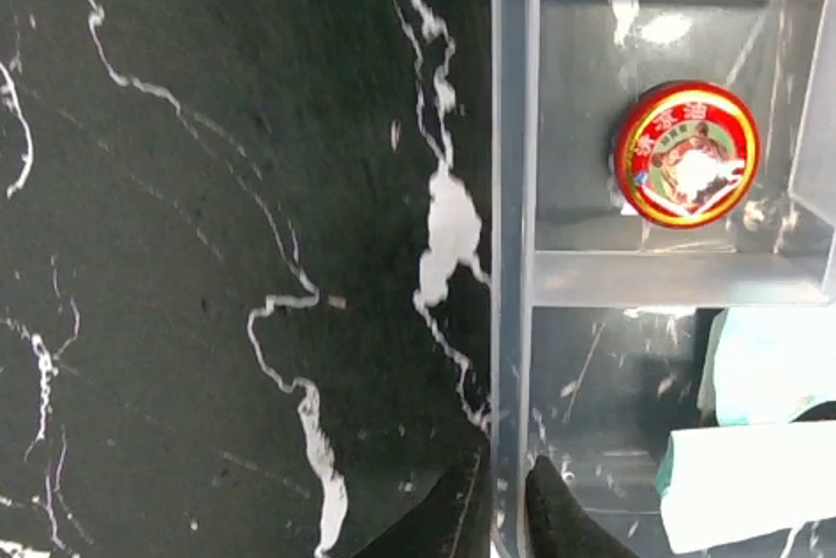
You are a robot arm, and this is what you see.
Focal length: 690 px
Could you tell me whether the small round red tin at column 688, row 143 would fit into a gap 5.6 cm wide? (Y/N)
=> Y
